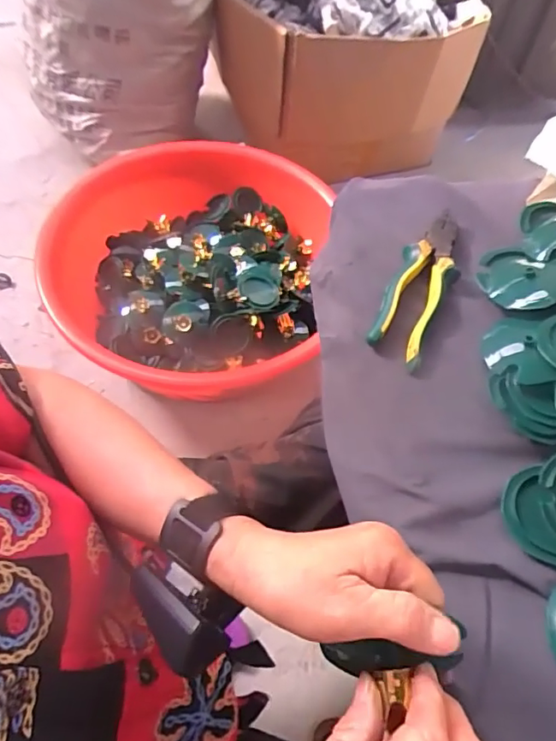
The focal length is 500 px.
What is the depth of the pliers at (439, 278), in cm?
49.7
